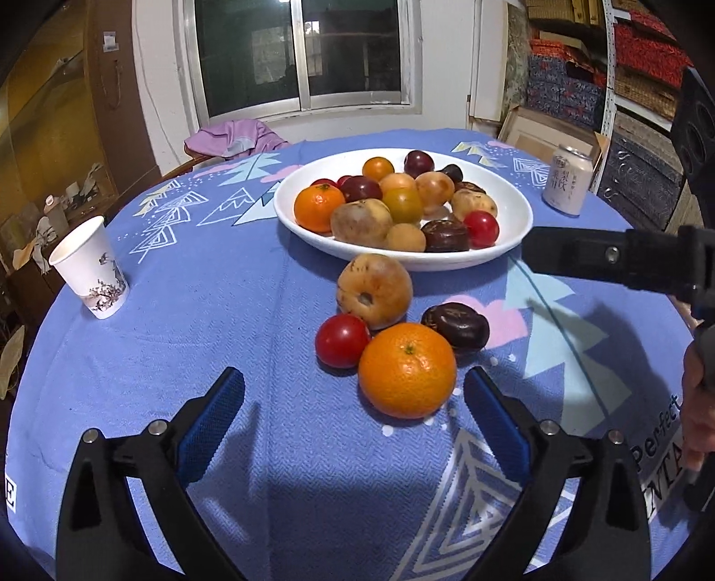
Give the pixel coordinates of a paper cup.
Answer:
[90,268]

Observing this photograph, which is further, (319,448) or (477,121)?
(477,121)

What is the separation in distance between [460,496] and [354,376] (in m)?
0.088

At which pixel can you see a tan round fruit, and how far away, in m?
(374,290), 0.151 m

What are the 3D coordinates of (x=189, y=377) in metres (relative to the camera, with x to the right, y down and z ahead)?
(-0.107, 0.054, 0.150)

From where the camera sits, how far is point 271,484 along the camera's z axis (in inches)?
4.21

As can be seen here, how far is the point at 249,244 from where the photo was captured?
0.830ft

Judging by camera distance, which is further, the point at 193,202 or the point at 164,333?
the point at 193,202

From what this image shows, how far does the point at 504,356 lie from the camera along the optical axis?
151mm

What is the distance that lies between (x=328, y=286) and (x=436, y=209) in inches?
5.04

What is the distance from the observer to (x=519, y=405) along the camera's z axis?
0.252 feet

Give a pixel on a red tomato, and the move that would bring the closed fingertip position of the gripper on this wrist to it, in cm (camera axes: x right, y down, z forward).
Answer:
[342,340], offset (-0.5, -1.1, 0.9)

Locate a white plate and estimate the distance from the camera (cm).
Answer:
(513, 210), 23.9 cm

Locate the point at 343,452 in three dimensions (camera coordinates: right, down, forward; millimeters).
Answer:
(-5, 78, 120)

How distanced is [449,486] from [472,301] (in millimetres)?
126

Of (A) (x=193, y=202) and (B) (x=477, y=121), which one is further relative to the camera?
(B) (x=477, y=121)

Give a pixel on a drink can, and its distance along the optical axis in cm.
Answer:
(567,181), 25.6 cm

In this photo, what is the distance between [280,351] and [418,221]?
6.05 inches

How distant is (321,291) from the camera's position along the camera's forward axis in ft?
0.655

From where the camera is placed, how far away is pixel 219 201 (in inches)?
13.47

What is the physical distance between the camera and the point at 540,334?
0.159 m

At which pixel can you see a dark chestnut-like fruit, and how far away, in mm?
(455, 326), 136 mm

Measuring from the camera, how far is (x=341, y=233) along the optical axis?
0.194 metres
